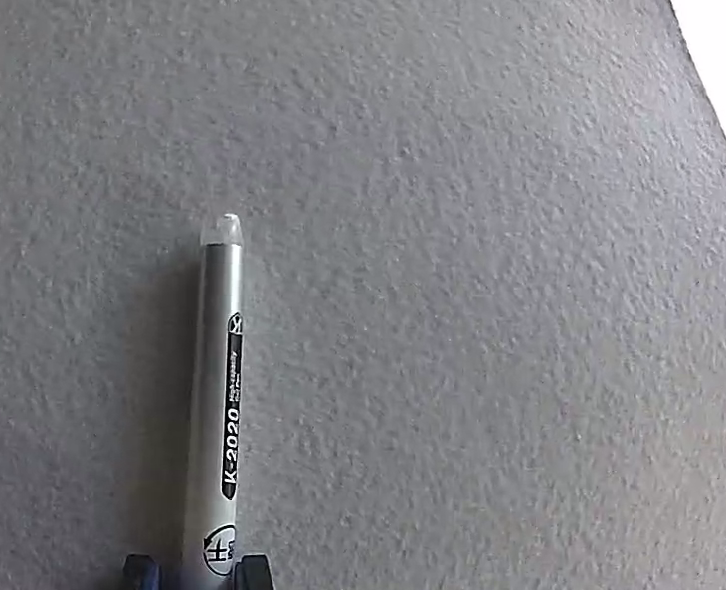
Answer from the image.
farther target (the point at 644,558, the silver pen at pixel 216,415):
The point at 644,558.
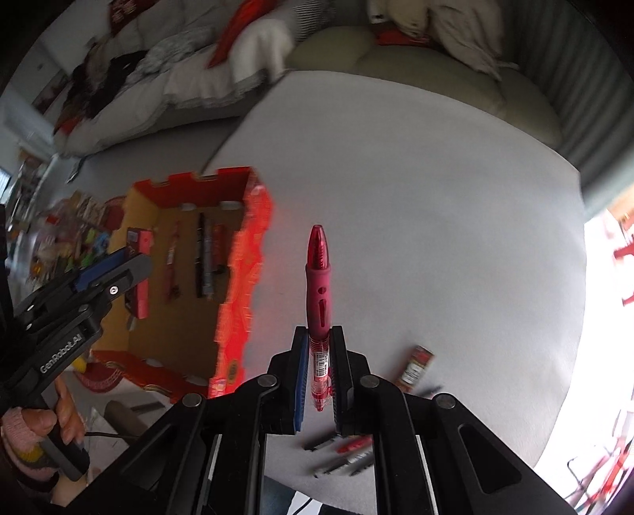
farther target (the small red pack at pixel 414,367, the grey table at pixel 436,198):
The grey table.
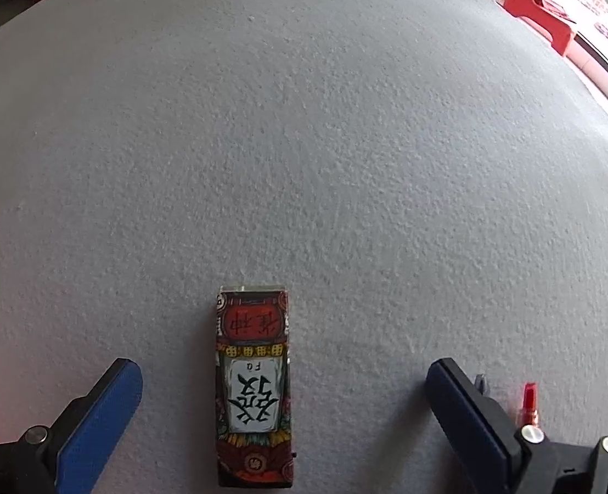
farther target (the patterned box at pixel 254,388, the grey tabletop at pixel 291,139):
The grey tabletop.
